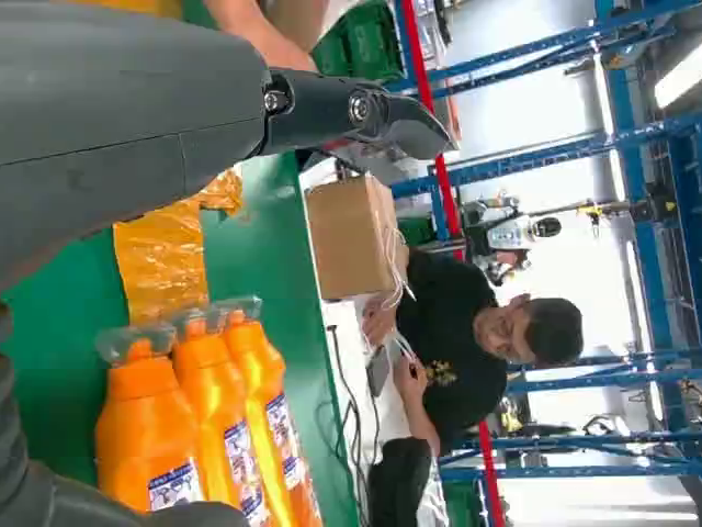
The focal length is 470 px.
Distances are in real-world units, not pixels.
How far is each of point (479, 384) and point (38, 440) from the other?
41.23 inches

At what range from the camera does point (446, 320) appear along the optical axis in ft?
3.94

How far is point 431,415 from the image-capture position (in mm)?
1197

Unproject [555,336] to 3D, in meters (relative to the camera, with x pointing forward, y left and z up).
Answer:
(1.058, -0.451, -0.162)

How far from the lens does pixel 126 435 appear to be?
1.049ft

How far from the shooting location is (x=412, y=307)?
4.062 feet

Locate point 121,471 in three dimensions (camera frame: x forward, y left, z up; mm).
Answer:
(314, 159, -144)

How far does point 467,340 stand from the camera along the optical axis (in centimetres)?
118.6

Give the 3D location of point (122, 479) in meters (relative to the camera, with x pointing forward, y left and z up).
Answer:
(0.313, 0.158, -0.149)

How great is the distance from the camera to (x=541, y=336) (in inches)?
41.92

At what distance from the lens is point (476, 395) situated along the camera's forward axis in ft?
3.89

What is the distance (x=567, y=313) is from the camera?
3.516 ft

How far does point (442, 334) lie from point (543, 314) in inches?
9.69

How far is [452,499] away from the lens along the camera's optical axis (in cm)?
201.7
